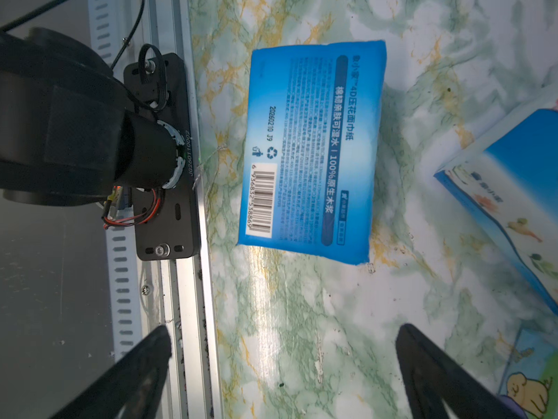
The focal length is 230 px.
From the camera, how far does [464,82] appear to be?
19.3 centimetres

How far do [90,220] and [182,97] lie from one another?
17.2cm

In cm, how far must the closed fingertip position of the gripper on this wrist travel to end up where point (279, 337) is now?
14.5

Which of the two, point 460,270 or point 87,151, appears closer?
point 87,151

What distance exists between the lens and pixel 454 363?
7.2cm

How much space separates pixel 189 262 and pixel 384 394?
8.40 inches

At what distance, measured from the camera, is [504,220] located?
14.5cm

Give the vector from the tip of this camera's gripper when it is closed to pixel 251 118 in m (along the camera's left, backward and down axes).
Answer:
(0.019, -0.061, -0.106)

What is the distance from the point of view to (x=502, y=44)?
7.36 inches

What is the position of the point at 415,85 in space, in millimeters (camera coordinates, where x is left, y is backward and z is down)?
(-118, -200, -99)

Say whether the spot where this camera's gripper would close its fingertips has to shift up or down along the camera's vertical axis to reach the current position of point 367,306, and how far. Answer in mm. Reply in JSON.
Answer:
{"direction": "down", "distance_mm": 31}

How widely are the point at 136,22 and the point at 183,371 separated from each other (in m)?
0.35

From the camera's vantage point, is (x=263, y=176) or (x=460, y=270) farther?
(x=460, y=270)

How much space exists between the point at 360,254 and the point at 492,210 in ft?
0.29

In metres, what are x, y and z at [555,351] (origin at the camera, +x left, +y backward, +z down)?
(-0.187, -0.160, 0.090)

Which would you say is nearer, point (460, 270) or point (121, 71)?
point (460, 270)

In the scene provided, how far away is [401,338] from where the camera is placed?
3.52 inches

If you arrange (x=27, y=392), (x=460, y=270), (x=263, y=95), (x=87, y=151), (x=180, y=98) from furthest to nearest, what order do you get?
(x=27, y=392) → (x=180, y=98) → (x=460, y=270) → (x=263, y=95) → (x=87, y=151)

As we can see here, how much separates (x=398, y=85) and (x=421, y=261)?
143 mm

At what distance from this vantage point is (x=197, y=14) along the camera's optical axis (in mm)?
240

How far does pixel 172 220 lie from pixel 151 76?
140mm

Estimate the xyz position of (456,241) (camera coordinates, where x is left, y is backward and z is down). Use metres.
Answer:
(-0.147, -0.196, 0.025)

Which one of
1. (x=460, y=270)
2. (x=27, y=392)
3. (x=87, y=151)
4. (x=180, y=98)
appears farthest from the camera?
(x=27, y=392)

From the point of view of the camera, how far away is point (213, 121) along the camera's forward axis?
23.8 centimetres

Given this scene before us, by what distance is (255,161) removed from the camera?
15.7 cm

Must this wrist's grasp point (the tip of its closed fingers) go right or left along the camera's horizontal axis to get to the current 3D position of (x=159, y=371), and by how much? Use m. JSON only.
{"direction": "left", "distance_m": 0.046}

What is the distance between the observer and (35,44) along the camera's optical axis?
110 millimetres
